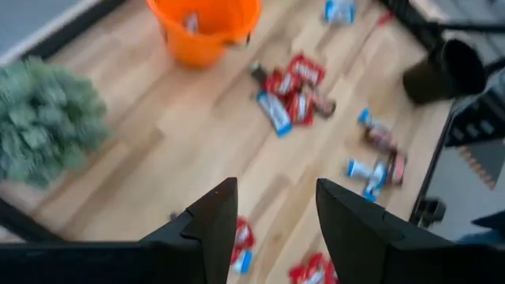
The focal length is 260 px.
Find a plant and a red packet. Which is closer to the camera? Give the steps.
Plant: pixel (53, 128), depth ≈ 26.9 cm
Red packet: pixel (304, 67), depth ≈ 54.6 cm
Compare the depths: 26.9 < 54.6
Answer: plant
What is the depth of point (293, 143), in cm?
51.0
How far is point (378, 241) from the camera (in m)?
0.062
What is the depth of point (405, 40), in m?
0.697
